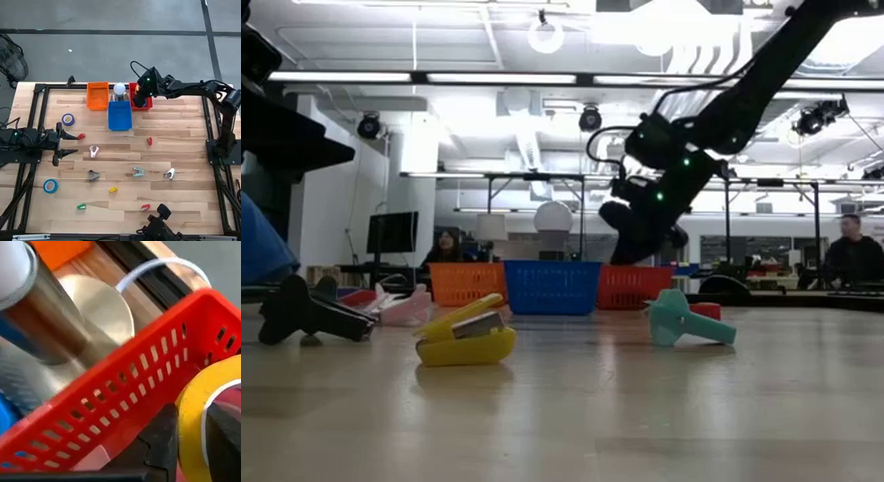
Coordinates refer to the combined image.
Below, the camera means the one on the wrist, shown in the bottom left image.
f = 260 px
in the picture how much farther away point (124,408) is than point (15,339)
Use cm. Roughly is fine. -> 2 cm
in the picture how much farther away point (56,456) is than point (195,467)
Use cm. Roughly is fine. -> 5 cm
Quick one: depth of point (23,332) (cm)? Roughly is fine. -> 13 cm
What's the depth to point (56,440) (cm)? Roughly is fine. -> 13 cm
What depth does the camera see point (51,333) at (cm)? Roughly is fine. -> 14 cm
Could you work out the distance between point (23,332) and point (56,440) (cm)? Roughly is fine. -> 5 cm
